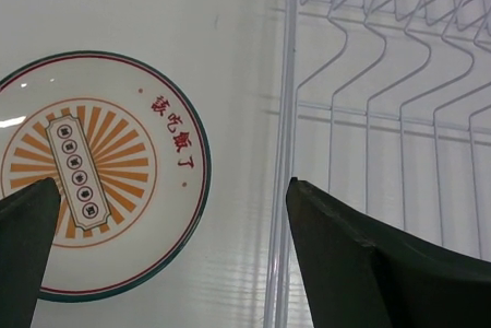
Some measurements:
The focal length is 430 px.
end effector lateral offset to the orange-patterned plate at column 92, row 120 (cm) = left: 7.4
fingertip-to-dish rack at column 407, row 93 lateral offset (cm) = right: 21.4
distance camera to the dish rack at column 407, row 93 (cm) = 40.1
sensor-to-orange-patterned plate at column 92, row 120 distance (cm) = 36.2
